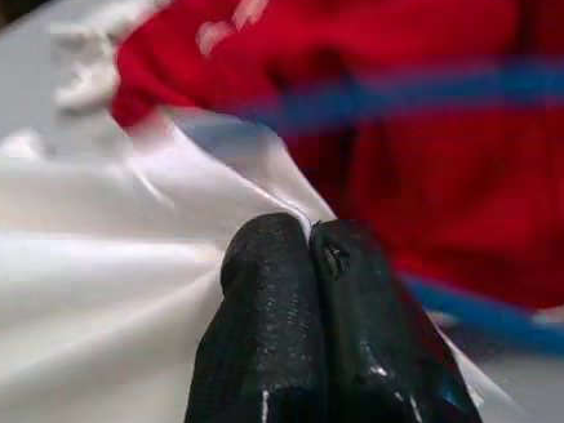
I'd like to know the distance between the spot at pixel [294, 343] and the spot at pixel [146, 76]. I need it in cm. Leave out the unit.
26.1
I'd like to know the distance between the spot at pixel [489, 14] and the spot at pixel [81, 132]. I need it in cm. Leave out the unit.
29.6
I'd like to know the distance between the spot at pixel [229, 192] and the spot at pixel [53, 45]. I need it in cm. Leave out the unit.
47.9
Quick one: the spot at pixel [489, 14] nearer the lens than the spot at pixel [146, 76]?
yes
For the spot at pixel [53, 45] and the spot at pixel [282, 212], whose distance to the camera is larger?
spot at pixel [53, 45]
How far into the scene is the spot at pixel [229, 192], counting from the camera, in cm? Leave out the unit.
10.6
